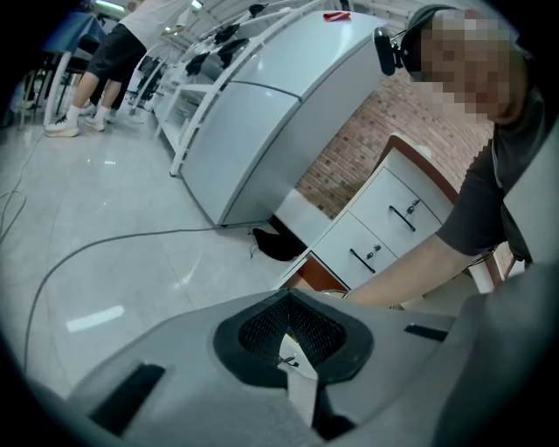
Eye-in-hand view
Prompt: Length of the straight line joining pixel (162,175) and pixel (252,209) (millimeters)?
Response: around 609 mm

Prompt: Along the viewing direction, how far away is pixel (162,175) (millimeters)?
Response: around 613 mm

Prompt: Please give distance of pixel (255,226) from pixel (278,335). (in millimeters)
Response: around 834 mm

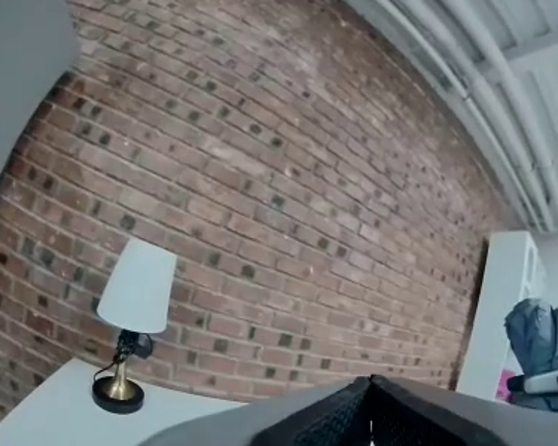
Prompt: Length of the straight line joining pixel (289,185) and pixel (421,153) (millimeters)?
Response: around 738 mm

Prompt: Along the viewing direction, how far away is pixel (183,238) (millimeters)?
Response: around 660 mm

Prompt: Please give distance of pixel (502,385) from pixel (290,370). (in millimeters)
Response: around 1617 mm

